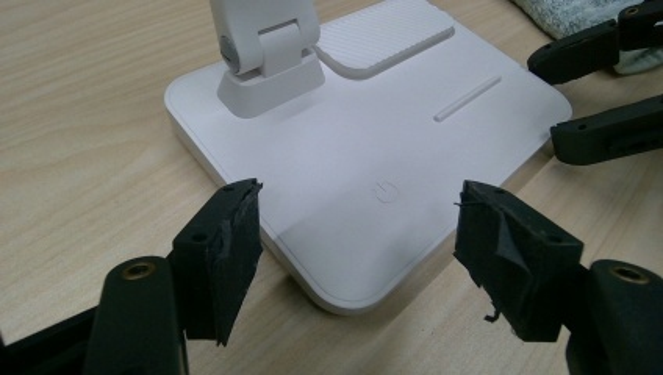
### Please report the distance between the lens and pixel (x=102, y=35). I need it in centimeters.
18.3

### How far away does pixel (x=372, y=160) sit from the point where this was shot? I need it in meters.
0.134

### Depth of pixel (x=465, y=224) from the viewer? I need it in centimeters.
8.9

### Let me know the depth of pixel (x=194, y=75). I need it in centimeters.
15.1

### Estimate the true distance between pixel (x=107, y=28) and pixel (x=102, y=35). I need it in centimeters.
0.6

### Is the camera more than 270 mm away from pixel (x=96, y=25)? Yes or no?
no

